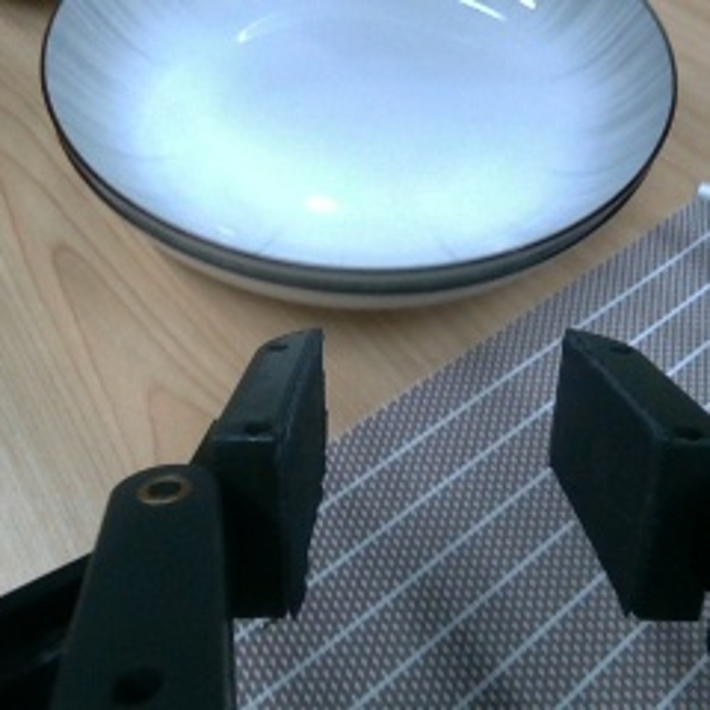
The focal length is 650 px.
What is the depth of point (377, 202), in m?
0.188
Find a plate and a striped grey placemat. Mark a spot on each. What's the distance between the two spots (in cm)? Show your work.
Plate: at (362, 152), depth: about 20.0 cm
Striped grey placemat: at (462, 616), depth: about 14.0 cm
Offset across the image: about 12.2 cm
Depth offset = 20.0 - 14.0 = 6.0 cm
Distance = sqrt(offset across the image^2 + depth offset^2) = sqrt(12.2^2 + 6.0^2) = 13.6 cm
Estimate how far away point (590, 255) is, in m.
0.196
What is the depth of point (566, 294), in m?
0.188
